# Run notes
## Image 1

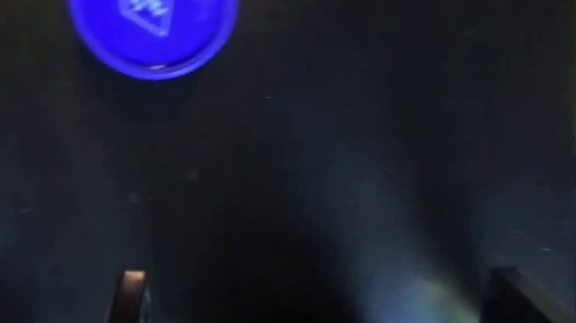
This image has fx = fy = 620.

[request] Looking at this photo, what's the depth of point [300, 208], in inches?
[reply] 20 inches
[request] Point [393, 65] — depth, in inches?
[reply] 20 inches
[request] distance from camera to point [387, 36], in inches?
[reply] 19 inches
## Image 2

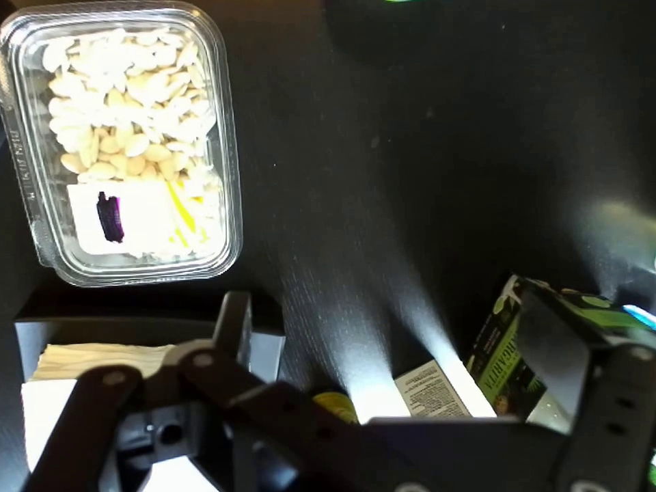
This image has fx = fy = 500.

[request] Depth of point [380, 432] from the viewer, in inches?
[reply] 4 inches
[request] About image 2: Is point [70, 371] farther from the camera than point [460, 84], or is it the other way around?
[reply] point [460, 84]
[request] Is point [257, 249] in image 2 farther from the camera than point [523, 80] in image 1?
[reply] no
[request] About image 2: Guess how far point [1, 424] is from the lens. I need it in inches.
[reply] 18 inches
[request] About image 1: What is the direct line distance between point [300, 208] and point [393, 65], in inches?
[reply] 5 inches
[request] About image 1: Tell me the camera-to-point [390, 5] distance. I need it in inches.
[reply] 19 inches
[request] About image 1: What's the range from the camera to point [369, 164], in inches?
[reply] 20 inches
